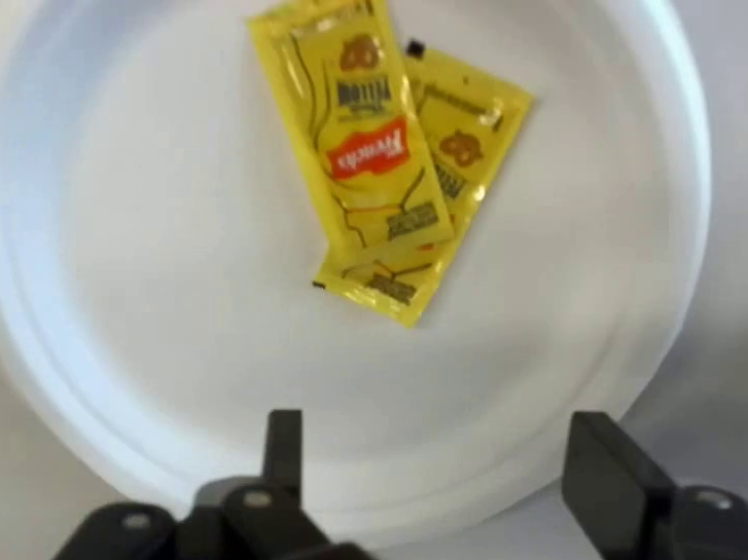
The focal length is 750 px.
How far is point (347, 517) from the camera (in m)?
0.281
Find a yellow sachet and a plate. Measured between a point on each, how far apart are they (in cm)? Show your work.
Yellow sachet: pixel (324, 39), depth ≈ 21.0 cm
Plate: pixel (137, 234), depth ≈ 25.1 cm
Gap in the image plane ≈ 7.7 cm
Depth gap = 25.1 − 21.0 = 4.1 cm
Distance = √(gap in the image plane² + depth gap²) = √(7.7² + 4.1²) = 8.7 cm
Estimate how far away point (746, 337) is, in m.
0.255
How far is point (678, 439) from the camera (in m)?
0.277
